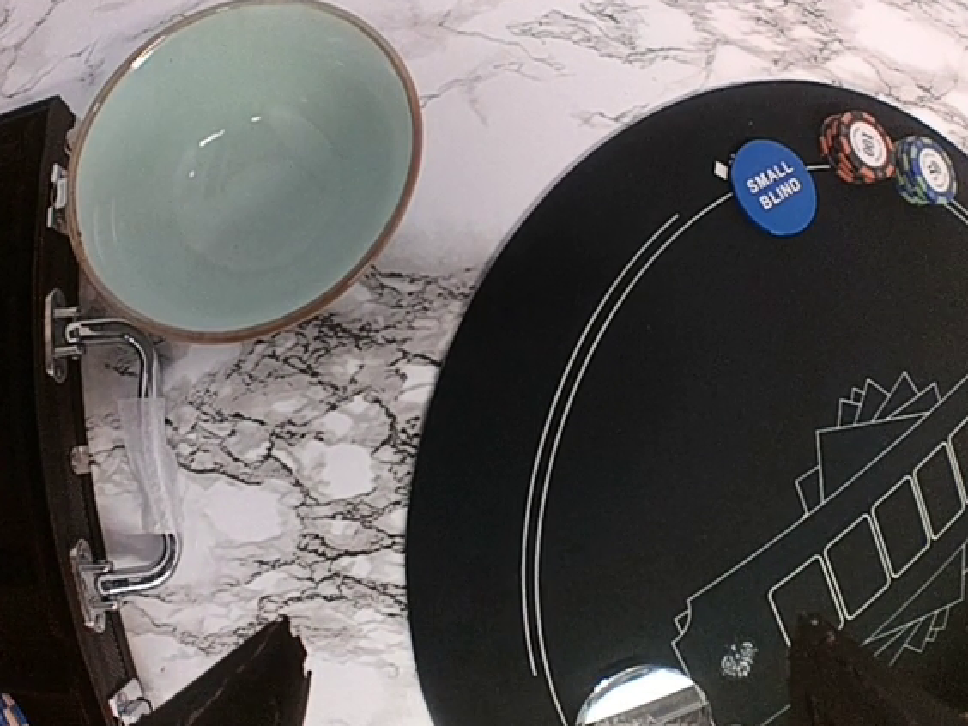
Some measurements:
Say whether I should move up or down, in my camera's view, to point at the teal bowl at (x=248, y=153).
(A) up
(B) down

(A) up

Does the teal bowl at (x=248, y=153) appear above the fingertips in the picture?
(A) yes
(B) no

(A) yes

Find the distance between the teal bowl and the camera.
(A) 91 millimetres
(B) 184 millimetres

(B) 184 millimetres

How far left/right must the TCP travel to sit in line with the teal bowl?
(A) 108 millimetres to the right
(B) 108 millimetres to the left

(B) 108 millimetres to the left

